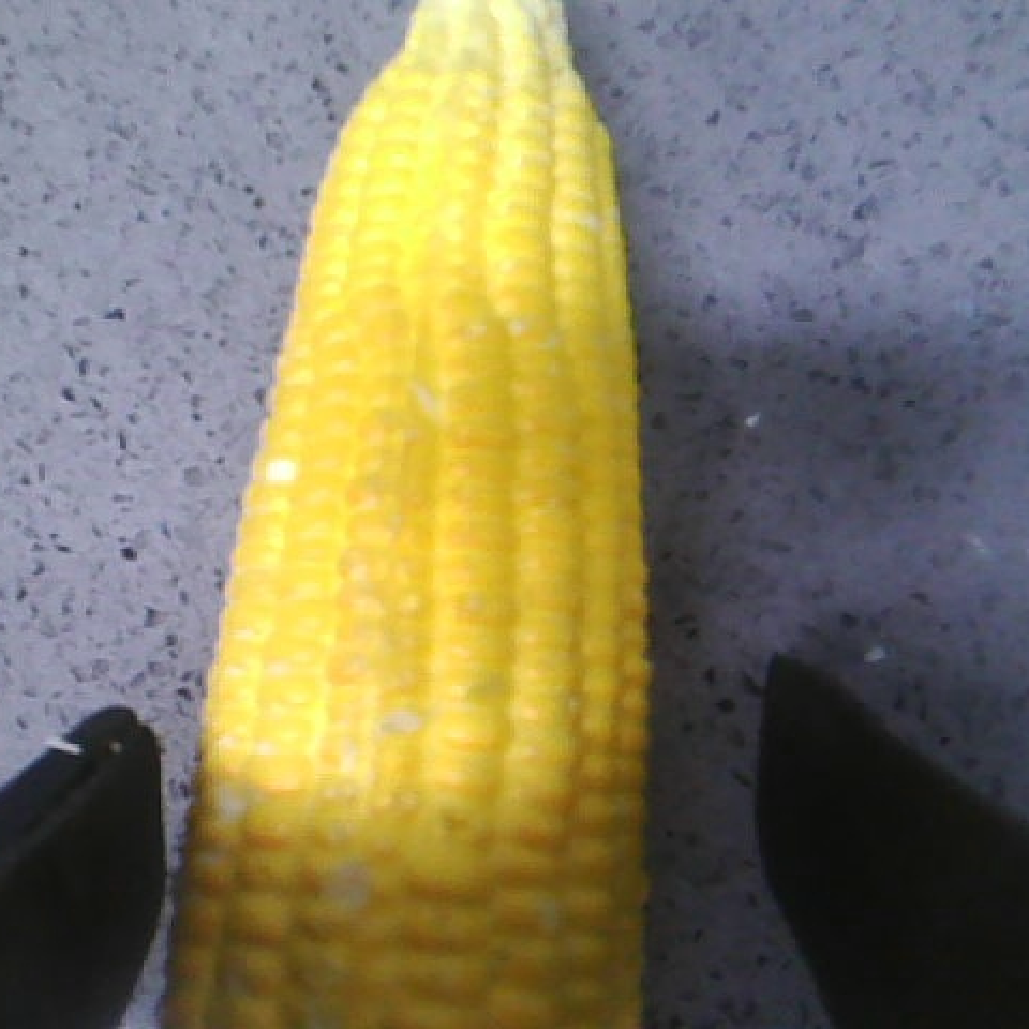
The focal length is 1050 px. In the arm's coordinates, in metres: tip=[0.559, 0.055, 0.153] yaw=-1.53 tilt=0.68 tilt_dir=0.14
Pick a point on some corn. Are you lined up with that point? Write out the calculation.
Corn: at (416, 841)
Spot straight below the gripper: (472, 779)
Offset right in the image ≈ -0.004 m
Offset up in the image ≈ -0.007 m
Image right, in the arm's axes = (cos(yaw), sin(yaw)) = (cos(-1.53), sin(-1.53)) = (0.041, -0.999)
Image up, in the arm's axes = (-sin(yaw), cos(yaw)) = (0.999, 0.041)
Move = offset right * image right + offset up * image up = -0.004 * (0.041, -0.999) + (-0.007) * (0.999, 0.041) = (-0.007, 0.004) m
New position = tip + move = (0.559, 0.055) + (-0.007, 0.004) = (0.552, 0.059) m
Length of the move = sqrt((-0.007)^2 + 0.004^2) = 0.008 m
Lined up (within 0.02 m)? 0.008 < 0.02, so yes
